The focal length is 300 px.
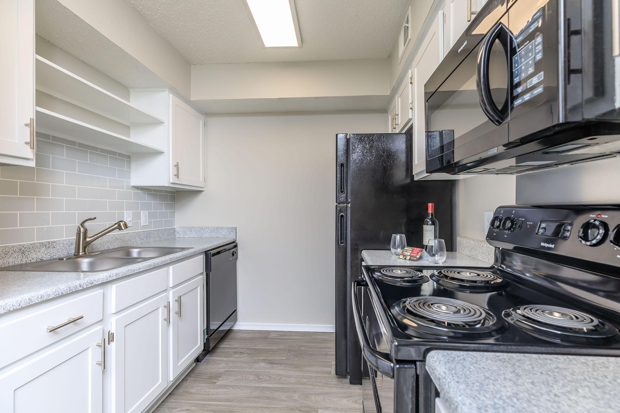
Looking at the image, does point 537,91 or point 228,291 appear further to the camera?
point 228,291

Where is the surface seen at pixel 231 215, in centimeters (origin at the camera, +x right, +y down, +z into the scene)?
(-78, 9, 303)

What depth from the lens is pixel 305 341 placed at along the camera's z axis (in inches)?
105

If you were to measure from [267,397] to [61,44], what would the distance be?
2.42m

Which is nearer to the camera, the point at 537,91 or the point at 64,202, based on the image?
the point at 537,91

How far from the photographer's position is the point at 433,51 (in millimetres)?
1448

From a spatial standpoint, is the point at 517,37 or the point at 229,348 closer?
the point at 517,37

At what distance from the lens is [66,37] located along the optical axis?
168 cm

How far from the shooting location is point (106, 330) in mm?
1328

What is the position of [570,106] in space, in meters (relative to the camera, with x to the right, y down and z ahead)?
(0.42, -0.16, 0.49)

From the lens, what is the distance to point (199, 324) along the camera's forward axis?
2193 mm

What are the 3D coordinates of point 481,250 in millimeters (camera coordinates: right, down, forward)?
(865, 223, 1523)

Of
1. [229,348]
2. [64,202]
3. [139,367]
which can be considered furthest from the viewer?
[229,348]

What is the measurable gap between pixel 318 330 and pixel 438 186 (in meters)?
1.79

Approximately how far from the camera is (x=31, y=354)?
998mm

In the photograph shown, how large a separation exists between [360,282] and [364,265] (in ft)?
0.57

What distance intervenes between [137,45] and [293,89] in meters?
1.17

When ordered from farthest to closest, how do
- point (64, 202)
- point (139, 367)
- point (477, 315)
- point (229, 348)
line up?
point (229, 348) → point (64, 202) → point (139, 367) → point (477, 315)

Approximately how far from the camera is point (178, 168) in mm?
2498

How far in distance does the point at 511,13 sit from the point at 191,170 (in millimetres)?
2578

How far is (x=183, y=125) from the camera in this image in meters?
2.63

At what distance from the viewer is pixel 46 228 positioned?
1688mm

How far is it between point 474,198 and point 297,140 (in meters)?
1.77
